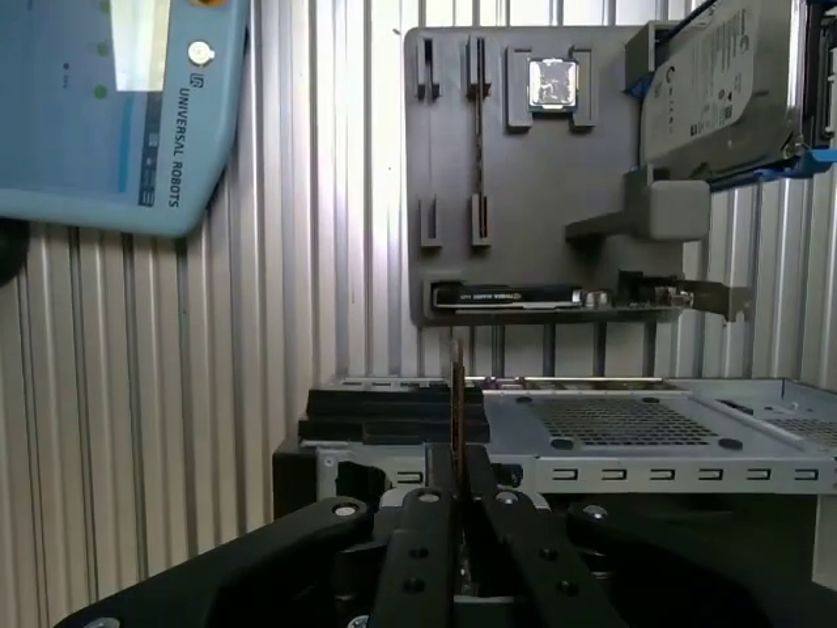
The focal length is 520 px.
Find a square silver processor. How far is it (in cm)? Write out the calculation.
Location: (553, 77)
Edges: (553, 58), (553, 111)
Size in the image = 111 - 58 = 53 px
True size ≈ 3.7 cm
Distance = focal length × true size / size in the image = 520 × 3.7 / 53 = 36.3 cm
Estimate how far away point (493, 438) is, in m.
0.252
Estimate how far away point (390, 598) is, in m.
0.074
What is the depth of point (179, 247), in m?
0.386
